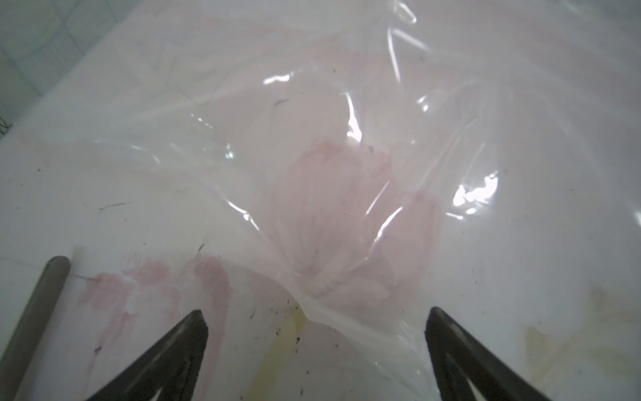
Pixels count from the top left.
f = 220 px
pixel (582, 241)/pixel (496, 358) farther from lens ... pixel (582, 241)
larger camera distance pixel (93, 248) or pixel (322, 129) ... pixel (322, 129)
camera proximity pixel (284, 147) vs pixel (348, 337) ... pixel (348, 337)
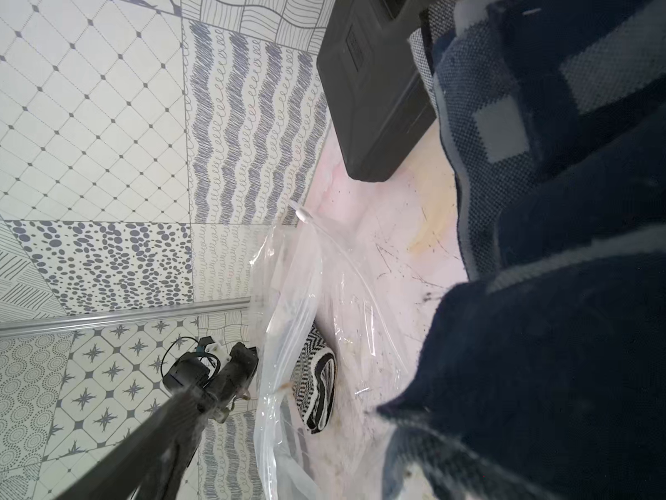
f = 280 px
pixel (67, 170)/pixel (369, 179) farther from lens ... pixel (67, 170)
larger camera distance pixel (362, 403) or pixel (8, 388) ... pixel (8, 388)
camera proximity pixel (356, 150) vs pixel (419, 23) ... pixel (419, 23)
